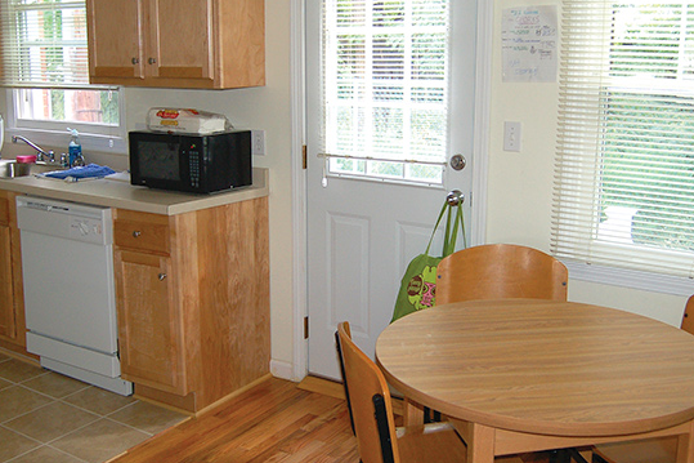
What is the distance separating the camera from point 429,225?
10.7 feet

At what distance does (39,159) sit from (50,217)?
3.78 feet

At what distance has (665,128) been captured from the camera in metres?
2.67

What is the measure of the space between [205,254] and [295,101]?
84 centimetres

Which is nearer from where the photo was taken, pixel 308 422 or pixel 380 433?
pixel 380 433

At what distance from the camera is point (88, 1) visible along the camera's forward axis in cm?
364

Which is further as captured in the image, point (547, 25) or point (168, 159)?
point (168, 159)

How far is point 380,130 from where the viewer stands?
331cm

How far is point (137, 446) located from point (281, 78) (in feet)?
5.83

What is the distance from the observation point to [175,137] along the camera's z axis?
340 centimetres

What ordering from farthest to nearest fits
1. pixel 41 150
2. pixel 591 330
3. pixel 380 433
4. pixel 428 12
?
pixel 41 150 → pixel 428 12 → pixel 591 330 → pixel 380 433

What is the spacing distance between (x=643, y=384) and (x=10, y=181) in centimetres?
318

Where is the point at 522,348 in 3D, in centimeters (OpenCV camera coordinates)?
(48, 32, 204)

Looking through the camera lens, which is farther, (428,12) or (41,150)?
(41,150)

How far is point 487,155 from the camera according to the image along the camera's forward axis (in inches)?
120

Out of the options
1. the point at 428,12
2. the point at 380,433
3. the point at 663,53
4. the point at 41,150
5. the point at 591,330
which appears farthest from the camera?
the point at 41,150

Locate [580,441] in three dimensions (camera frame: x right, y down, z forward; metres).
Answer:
(0.54, 0.49, 1.73)

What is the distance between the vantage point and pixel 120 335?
3.48 m

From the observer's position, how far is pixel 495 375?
1.87m

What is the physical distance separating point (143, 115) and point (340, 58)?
1.32 m

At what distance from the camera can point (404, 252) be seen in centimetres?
334

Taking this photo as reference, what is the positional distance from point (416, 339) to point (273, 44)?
1951 millimetres

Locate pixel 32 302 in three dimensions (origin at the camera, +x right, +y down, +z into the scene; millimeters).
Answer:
(-1591, 357, 3764)
